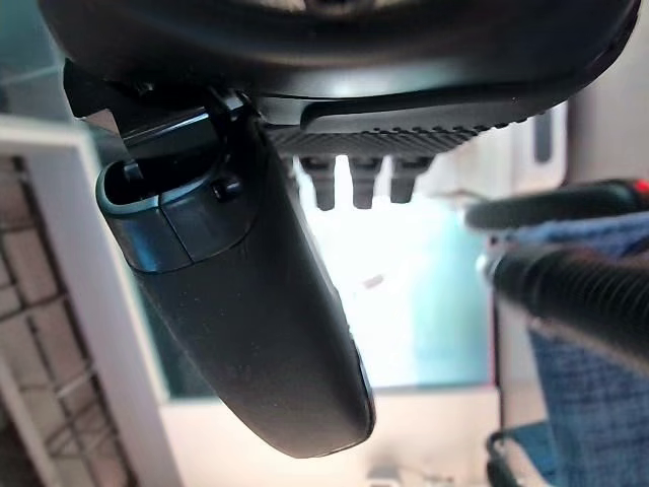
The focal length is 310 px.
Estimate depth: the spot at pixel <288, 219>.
70 mm.

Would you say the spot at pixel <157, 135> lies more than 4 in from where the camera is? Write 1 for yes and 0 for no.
0

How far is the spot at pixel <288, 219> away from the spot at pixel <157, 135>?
29 mm.

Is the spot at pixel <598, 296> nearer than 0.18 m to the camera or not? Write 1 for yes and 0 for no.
1

